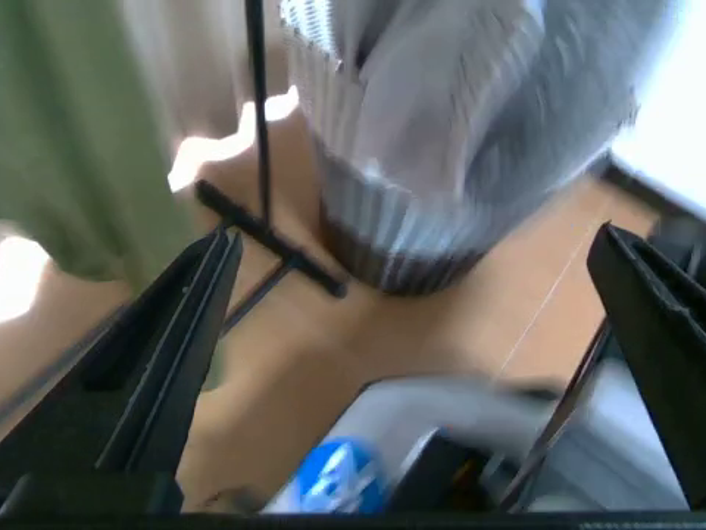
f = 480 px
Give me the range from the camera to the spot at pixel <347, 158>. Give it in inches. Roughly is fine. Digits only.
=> 26
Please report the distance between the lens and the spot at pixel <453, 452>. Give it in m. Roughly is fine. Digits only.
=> 0.59
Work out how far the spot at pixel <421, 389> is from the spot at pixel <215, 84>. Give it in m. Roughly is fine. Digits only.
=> 0.63
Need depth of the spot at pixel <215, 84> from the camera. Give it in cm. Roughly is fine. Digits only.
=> 86
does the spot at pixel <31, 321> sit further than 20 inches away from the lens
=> yep
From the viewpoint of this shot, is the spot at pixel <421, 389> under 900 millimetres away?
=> yep
